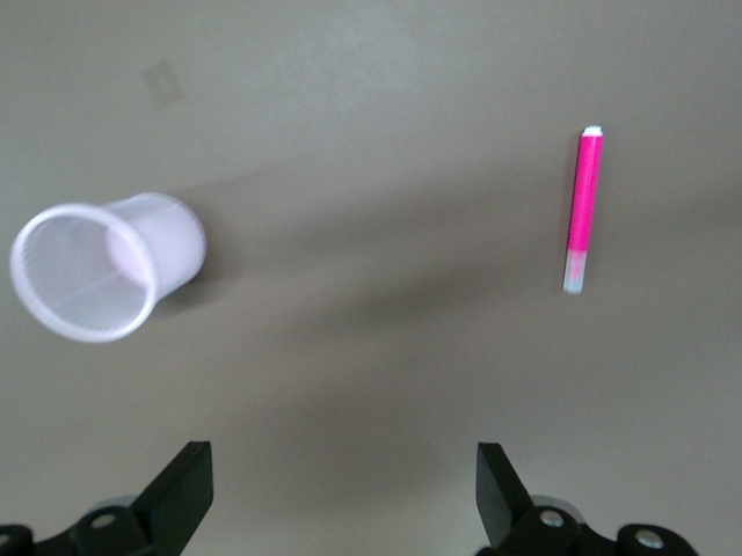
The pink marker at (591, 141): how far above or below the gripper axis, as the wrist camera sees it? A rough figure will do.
154 mm up

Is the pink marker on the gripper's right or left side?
Right

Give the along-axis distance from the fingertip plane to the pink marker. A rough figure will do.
191 mm

